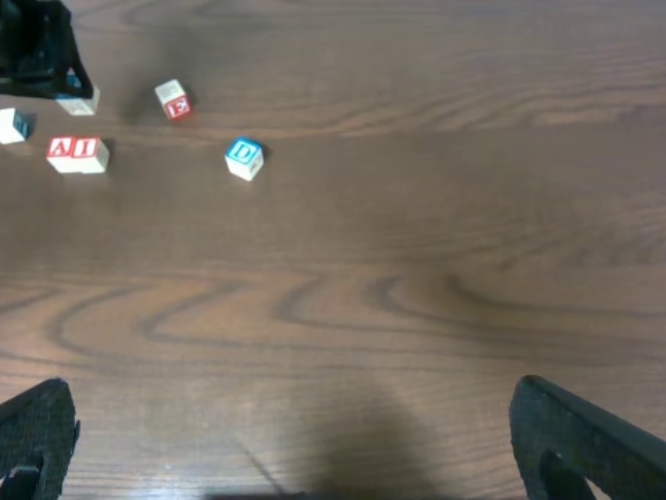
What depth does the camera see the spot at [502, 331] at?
17.3 inches.
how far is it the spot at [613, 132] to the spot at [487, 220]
7.5 inches.
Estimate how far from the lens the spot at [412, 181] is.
20.0 inches.
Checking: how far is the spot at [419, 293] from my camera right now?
17.8 inches.
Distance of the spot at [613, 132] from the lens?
21.2 inches.
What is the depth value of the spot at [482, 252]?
18.6 inches.
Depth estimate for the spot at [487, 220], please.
19.2 inches.
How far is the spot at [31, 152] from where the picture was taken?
20.5 inches.
